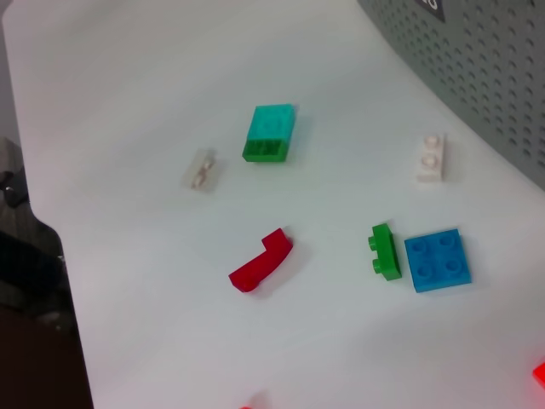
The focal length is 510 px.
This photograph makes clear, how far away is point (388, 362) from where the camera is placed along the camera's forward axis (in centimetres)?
29.7

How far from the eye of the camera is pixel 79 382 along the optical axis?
1284 millimetres

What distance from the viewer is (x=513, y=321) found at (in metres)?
0.281

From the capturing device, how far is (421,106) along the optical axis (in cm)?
36.9

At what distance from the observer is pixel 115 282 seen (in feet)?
1.338

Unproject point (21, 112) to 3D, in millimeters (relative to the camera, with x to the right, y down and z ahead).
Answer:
(-285, -105, 580)

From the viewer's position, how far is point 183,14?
1.779 ft

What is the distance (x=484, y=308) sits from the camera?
0.290 m

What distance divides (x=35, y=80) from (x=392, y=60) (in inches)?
16.56

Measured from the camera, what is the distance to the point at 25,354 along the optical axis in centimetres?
117.4

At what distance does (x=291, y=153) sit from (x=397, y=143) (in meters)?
0.081

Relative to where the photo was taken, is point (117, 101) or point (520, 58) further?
point (117, 101)

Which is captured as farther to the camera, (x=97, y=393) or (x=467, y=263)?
(x=97, y=393)

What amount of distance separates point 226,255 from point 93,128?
0.229 m

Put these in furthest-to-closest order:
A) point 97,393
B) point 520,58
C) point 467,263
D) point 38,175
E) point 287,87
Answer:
1. point 38,175
2. point 287,87
3. point 97,393
4. point 467,263
5. point 520,58

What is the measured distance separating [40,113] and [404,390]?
1.557 feet

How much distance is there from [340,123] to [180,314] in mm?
183

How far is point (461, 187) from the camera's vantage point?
32.9 cm

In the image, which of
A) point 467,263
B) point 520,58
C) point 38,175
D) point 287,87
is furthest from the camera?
point 38,175

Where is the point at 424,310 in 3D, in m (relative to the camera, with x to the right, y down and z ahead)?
(0.086, 0.060, 0.303)

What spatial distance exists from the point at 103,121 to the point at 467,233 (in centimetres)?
36.3

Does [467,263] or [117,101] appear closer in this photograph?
[467,263]

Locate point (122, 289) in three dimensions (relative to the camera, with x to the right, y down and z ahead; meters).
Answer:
(-0.120, 0.064, 0.402)
